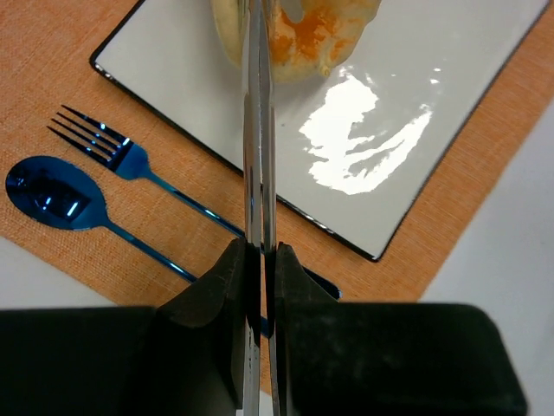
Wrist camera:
Depth reading at point (525, 192)? I need it in cm. Just the number. 26.6
camera to point (309, 128) distance pls
I need it in cm. Just the number. 21.4
depth from camera for the orange mat at (52, 87)
I need it in cm. Just the number. If something is missing from the image, reply "not visible". 20.6
How far away from the viewer does the white plate at (467, 52) sit? I need it in cm. Just the number. If something is missing from the image, reply "not visible". 22.5
